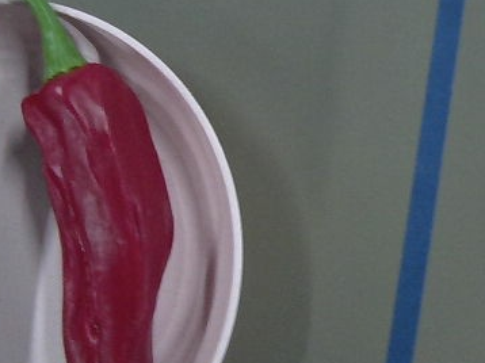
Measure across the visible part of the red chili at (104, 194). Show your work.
Actual span: about 4.0 cm
Opposite edges: (53, 208), (164, 180)
Apparent span = sqrt((164 - 53)^2 + (208 - 180)^2) = 114 px
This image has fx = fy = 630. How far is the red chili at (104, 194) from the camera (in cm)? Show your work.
Depth = focal length * actual span / apparent span = 630 * 4.0 / 114 = 22.1 cm
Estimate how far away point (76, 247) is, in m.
0.22
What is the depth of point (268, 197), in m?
0.25
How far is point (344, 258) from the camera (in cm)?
24.7
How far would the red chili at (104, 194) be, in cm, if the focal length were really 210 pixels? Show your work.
Depth = focal length * actual span / apparent span = 210 * 4.0 / 114 = 7.4 cm
